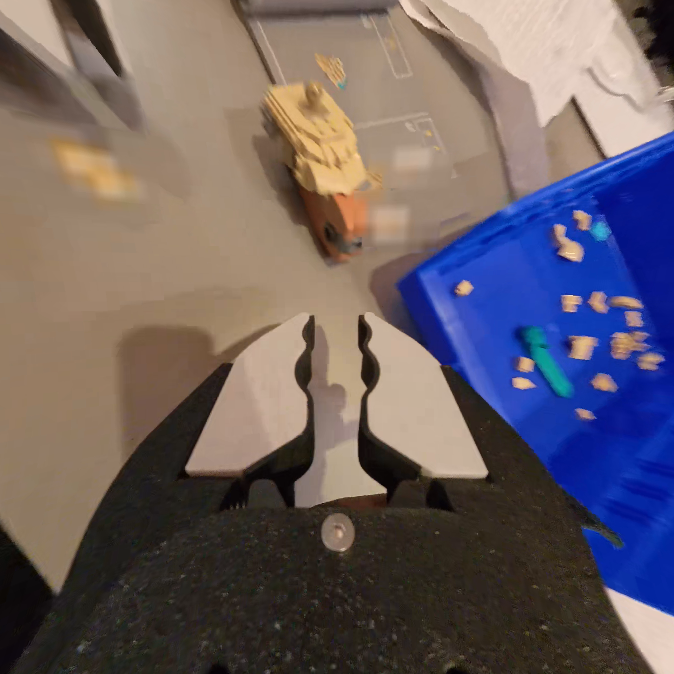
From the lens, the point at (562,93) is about 10.7 inches away.
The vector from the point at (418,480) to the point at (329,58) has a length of 11.6 inches.
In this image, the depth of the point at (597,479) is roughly 8.1 inches.
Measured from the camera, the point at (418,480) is 2.5 inches away.
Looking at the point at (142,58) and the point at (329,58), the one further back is the point at (329,58).
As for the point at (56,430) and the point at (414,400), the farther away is the point at (56,430).
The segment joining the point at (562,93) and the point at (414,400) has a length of 14.5 inches.
